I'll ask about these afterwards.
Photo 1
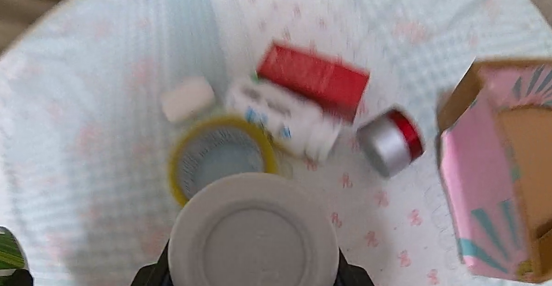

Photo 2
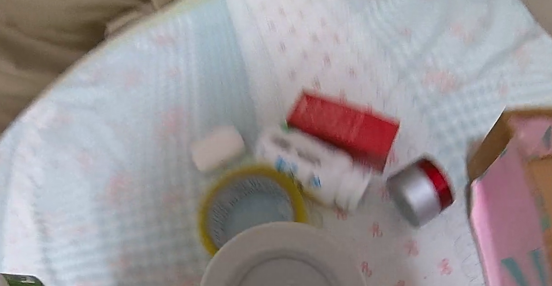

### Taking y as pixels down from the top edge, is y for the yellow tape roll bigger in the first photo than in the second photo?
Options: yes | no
no

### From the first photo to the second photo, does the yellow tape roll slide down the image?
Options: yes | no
yes

